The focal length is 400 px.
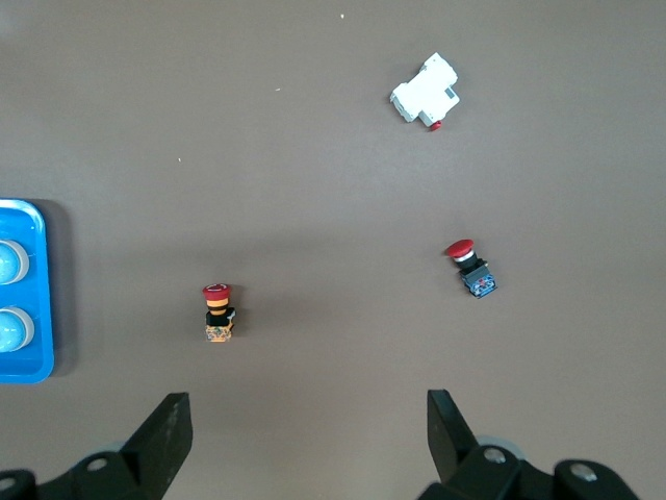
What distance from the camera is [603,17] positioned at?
20.78 inches

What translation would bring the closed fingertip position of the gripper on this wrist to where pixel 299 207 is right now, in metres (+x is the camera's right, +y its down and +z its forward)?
(-0.040, -0.121, 0.403)

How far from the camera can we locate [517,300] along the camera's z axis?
0.584m

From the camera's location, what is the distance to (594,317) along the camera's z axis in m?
0.586

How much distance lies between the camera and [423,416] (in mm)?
611

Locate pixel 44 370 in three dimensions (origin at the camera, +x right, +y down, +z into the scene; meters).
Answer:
(-0.416, 0.169, 0.569)

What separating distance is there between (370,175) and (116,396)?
0.506 metres

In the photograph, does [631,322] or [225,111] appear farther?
[631,322]

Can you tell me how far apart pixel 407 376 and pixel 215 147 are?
16.98 inches

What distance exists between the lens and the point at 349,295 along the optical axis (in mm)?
584

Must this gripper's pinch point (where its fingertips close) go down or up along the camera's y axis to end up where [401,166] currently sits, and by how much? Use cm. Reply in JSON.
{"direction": "up", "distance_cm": 17.8}

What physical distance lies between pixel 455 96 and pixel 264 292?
371 mm

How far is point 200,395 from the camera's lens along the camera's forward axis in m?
0.607

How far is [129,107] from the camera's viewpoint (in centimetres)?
54.8

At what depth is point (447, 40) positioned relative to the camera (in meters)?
0.534

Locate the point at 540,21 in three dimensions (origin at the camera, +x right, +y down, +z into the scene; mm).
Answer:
(272, -306, 529)

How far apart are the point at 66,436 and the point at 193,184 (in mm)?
442

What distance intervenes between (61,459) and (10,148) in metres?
0.475

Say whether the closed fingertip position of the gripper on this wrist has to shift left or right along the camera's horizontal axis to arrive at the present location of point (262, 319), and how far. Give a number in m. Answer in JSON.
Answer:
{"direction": "left", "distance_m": 0.095}

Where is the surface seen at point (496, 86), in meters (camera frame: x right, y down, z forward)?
(0.219, -0.223, 0.542)

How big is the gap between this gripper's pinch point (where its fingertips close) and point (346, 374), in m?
0.456

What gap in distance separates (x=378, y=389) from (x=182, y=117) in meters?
0.480

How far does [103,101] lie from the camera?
54.7 cm

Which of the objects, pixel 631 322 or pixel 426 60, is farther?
pixel 631 322

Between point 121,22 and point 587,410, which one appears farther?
point 587,410
